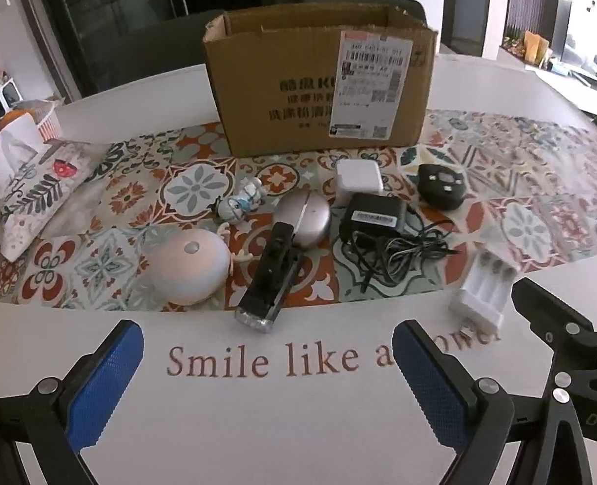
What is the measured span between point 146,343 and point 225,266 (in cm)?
9.6

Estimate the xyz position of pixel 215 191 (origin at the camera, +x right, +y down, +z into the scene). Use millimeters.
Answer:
(-91, -56, 320)

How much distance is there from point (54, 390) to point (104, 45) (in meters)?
1.869

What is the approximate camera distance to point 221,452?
0.564ft

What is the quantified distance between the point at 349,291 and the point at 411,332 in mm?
144

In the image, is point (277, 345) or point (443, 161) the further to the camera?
point (443, 161)

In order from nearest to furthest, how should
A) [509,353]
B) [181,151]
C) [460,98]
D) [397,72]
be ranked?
[509,353], [397,72], [181,151], [460,98]

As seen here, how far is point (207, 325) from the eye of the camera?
23.1 centimetres

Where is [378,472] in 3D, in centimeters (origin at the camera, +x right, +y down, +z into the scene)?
(6.0, 15.8, 16.0)

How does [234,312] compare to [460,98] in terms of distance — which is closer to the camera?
[234,312]

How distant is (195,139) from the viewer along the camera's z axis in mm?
388

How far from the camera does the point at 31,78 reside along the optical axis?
1053 mm

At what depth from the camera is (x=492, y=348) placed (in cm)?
20.3

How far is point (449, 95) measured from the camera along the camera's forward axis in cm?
44.4

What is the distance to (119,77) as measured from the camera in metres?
0.613

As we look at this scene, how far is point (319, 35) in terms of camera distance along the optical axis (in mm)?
230

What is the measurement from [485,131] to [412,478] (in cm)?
45.0

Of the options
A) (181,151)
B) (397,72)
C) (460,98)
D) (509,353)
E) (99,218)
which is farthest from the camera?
(460,98)

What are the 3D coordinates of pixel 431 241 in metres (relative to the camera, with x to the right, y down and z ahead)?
(0.114, -0.001, 0.241)

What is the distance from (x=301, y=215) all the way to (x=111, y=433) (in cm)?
24.6

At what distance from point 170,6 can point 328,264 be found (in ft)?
5.245

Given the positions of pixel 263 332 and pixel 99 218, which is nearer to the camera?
pixel 263 332

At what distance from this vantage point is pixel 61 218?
0.316m
